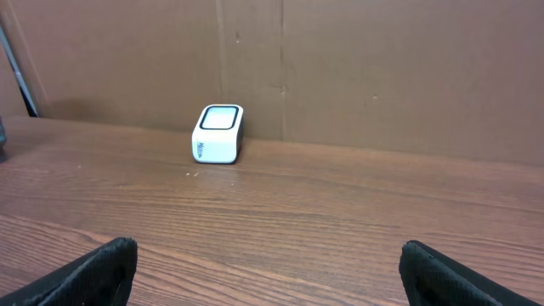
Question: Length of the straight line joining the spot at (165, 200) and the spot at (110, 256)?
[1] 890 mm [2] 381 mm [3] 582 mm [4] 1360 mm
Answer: [2]

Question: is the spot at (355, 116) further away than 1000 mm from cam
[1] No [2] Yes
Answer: [1]

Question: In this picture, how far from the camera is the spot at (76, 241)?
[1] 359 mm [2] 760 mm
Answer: [1]

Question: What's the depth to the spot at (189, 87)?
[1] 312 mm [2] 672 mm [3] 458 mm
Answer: [2]

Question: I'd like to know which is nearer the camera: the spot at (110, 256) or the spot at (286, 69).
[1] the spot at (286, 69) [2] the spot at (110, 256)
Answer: [2]

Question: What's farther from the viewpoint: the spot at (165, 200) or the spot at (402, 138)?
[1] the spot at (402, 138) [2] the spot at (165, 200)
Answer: [1]

